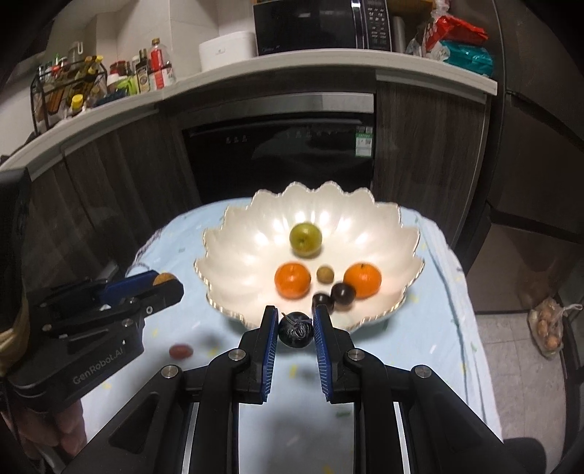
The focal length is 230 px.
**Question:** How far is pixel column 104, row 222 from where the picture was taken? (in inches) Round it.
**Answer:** approx. 16 inches

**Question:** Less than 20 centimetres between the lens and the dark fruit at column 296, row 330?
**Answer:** yes

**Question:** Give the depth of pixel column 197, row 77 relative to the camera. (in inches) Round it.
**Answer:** approx. 17 inches

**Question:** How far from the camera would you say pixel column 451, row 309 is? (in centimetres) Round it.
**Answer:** approx. 24 centimetres

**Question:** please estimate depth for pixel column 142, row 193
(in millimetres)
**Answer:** approx. 536 millimetres

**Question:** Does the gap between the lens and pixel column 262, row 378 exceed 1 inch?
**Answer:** yes

